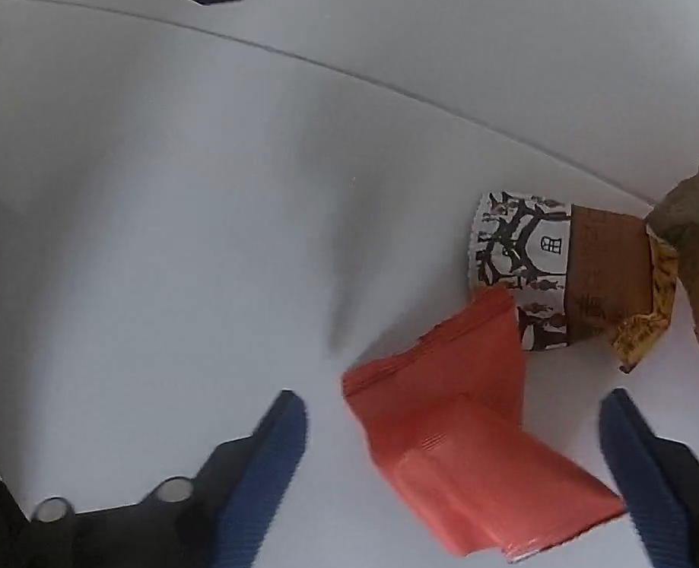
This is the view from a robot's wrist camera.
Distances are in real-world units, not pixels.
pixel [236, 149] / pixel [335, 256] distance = 6 centimetres.
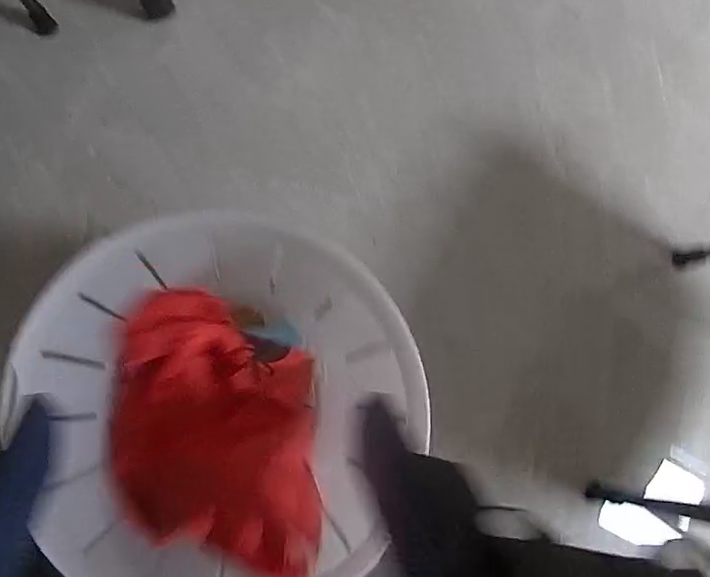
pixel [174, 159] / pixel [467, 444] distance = 62 centimetres.
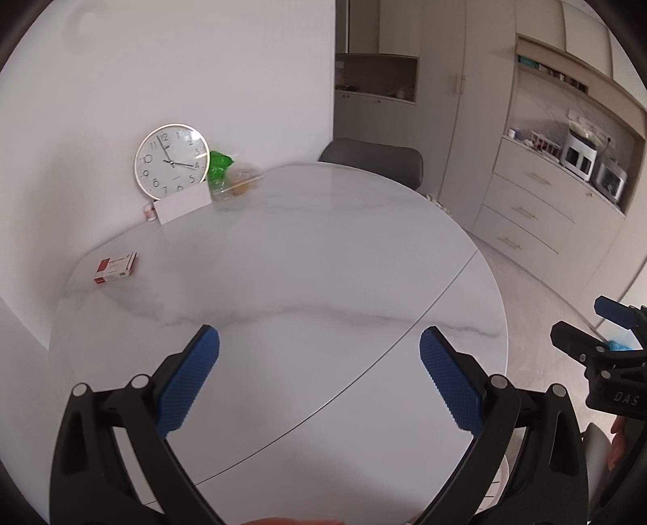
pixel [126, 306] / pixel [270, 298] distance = 35 centimetres.
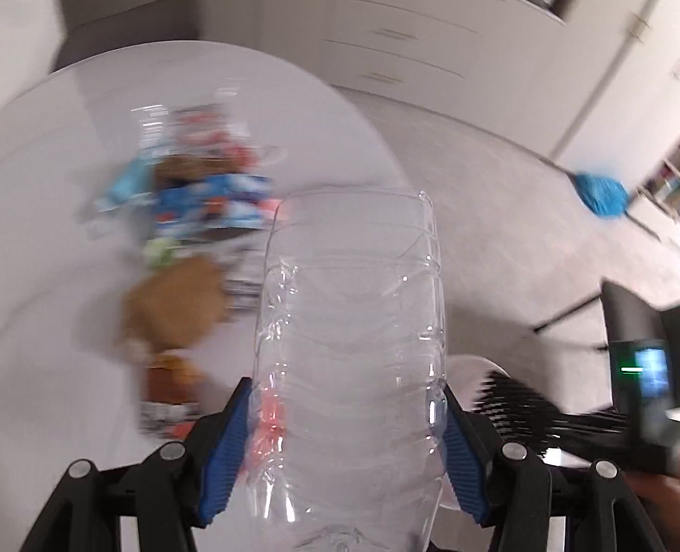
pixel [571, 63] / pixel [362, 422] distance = 211 centimetres.
